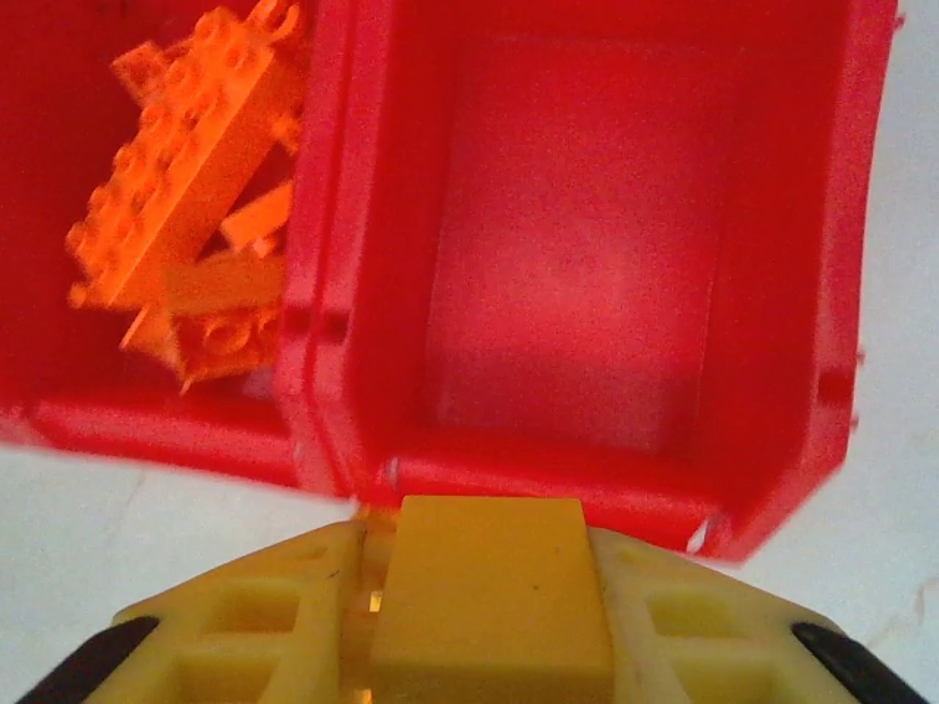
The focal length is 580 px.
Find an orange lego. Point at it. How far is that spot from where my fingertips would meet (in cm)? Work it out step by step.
Where the fingertips would meet: pixel (475, 558), depth ≈ 9.4 cm
Orange lego: pixel (253, 226), depth ≈ 17.3 cm
Ahead = object depth - fingertip depth = 17.3 - 9.4 = 7.9 cm
Right of the fingertips ≈ -6.6 cm
Down from the fingertips ≈ -7.1 cm
Distance = √(ahead² + right² + down²) = √(7.9² + (-6.6)² + (-7.1)²) = 12.5 cm
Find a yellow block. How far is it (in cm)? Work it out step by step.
Position in the image: (490, 616)
Edge pixels: (383, 599), (600, 599)
Span in pixels = 600 - 383 = 217 px
True span ≈ 2.5 cm
Depth = focal length × true span / span in pixels = 580 × 2.5 / 217 = 6.7 cm
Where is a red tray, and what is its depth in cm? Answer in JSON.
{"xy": [578, 231], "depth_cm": 20.3}
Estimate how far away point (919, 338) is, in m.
0.191
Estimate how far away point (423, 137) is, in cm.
17.2
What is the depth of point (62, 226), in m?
0.192
